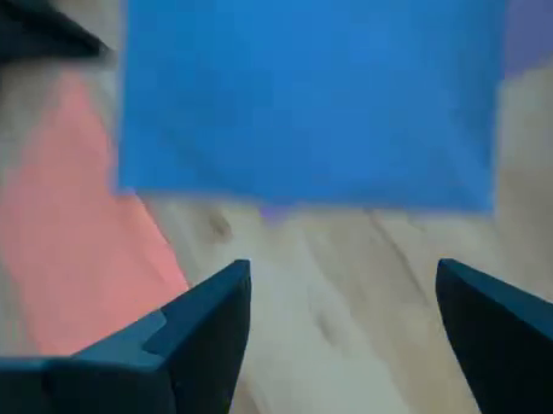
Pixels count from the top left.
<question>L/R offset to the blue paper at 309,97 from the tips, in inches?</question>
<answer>Left by 0.5 inches</answer>
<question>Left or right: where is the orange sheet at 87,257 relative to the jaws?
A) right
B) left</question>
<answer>B</answer>
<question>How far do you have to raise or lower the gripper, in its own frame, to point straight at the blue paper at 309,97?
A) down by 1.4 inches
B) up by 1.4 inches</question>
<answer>B</answer>
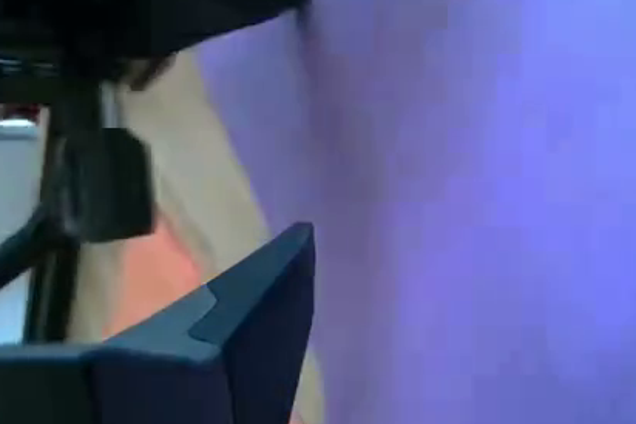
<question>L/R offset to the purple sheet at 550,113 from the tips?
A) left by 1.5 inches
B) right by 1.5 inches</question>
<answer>B</answer>
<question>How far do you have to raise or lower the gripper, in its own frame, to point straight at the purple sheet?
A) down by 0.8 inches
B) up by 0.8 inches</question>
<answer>B</answer>
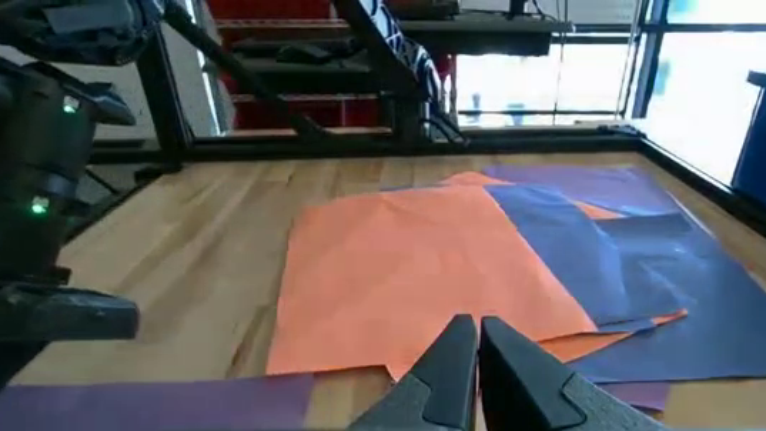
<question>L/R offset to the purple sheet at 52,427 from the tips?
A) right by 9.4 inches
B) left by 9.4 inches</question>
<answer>B</answer>
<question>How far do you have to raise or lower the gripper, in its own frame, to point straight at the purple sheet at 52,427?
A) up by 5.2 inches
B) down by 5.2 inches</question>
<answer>B</answer>
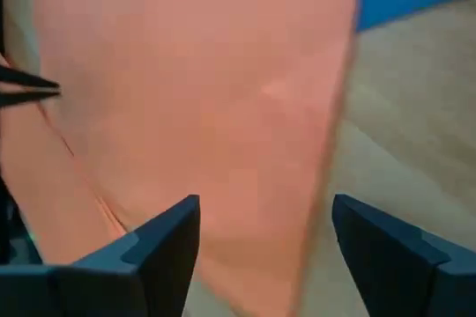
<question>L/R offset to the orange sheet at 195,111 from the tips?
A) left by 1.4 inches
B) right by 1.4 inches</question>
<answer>A</answer>
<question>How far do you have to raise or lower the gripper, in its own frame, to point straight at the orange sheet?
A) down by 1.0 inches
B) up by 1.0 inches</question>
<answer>B</answer>
